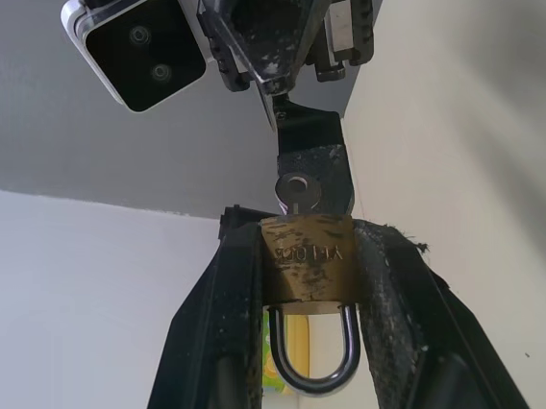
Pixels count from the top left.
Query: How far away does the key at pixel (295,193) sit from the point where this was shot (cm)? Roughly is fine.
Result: 11 cm
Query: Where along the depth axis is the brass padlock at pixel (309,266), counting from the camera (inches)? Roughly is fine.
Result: 3 in
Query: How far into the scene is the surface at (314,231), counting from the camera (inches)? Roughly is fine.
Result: 4 in
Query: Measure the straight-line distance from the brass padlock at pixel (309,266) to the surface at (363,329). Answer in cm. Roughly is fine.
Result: 2 cm
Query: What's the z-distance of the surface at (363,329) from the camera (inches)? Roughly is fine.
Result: 4 in
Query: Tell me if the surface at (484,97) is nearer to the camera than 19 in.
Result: yes
